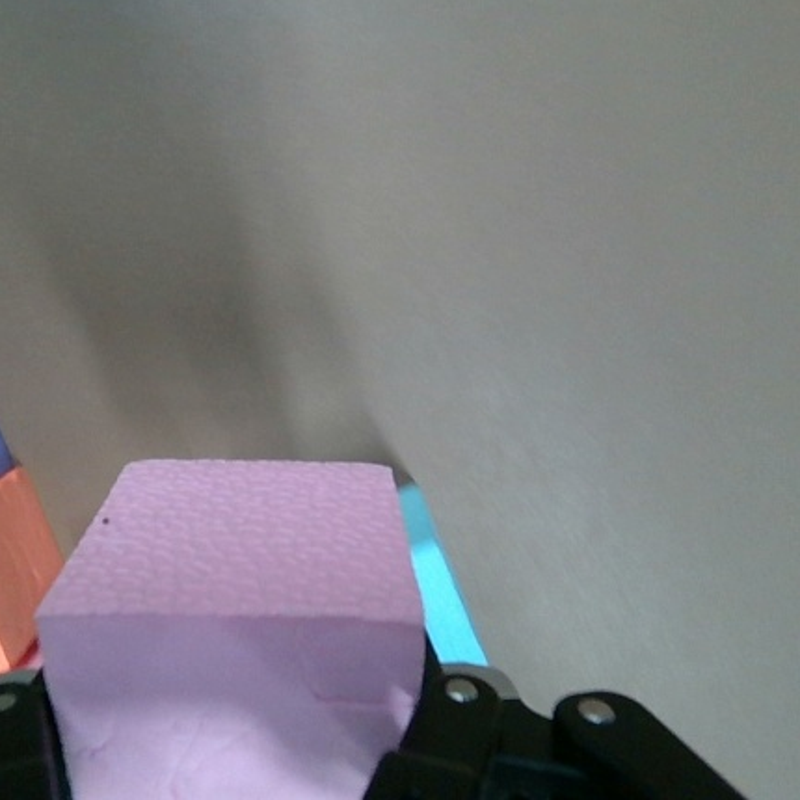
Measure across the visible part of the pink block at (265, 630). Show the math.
True size ≈ 5.8 cm
Endpoints: (40, 630), (423, 630)
Size in pixels = 423 − 40 = 383 px
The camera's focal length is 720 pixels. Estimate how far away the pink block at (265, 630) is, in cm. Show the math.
Distance from the camera = focal length × true size / size in pixels = 720 × 5.8 / 383 = 10.9 cm
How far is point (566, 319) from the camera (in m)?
0.283
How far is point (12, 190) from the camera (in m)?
0.293
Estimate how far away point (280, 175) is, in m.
0.284
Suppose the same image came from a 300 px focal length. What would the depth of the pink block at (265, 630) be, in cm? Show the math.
Distance from the camera = focal length × true size / size in pixels = 300 × 5.8 / 383 = 4.5 cm
